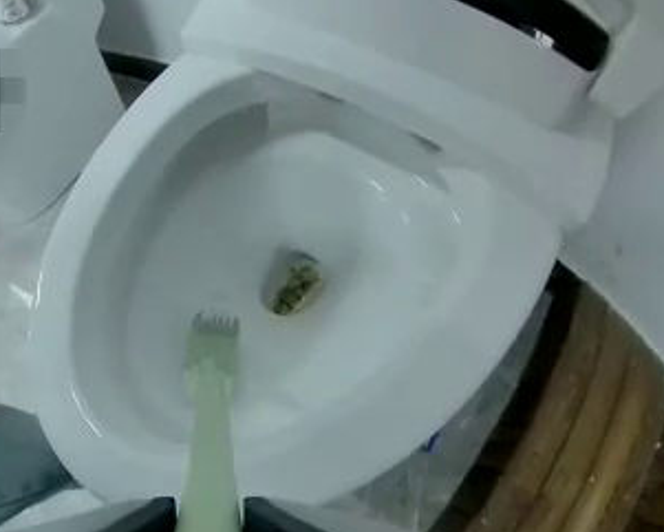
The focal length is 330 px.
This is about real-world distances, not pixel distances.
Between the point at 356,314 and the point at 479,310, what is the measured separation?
0.170 meters

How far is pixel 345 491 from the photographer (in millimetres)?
186

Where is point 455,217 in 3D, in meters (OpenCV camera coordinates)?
(0.115, -0.046, 0.330)

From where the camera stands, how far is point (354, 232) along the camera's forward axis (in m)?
0.448

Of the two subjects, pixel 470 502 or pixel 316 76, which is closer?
pixel 316 76

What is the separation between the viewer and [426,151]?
0.349 m

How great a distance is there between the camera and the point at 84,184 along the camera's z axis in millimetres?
246

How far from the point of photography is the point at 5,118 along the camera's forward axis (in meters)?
0.464

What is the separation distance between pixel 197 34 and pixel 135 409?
0.386m

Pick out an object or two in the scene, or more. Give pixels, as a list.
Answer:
- pale green toilet brush (204, 515)

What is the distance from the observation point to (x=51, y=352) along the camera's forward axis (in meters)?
0.179

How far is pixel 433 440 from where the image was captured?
58.5 centimetres

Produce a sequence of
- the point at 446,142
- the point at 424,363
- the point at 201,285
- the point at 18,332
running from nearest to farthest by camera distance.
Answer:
the point at 424,363
the point at 446,142
the point at 201,285
the point at 18,332

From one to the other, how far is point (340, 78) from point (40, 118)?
0.702m

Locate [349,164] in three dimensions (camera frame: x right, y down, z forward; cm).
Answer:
(2.4, -12.4, 43.0)

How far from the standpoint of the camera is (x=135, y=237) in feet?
0.970

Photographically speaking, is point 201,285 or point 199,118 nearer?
point 199,118

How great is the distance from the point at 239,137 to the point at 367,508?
62.0 cm
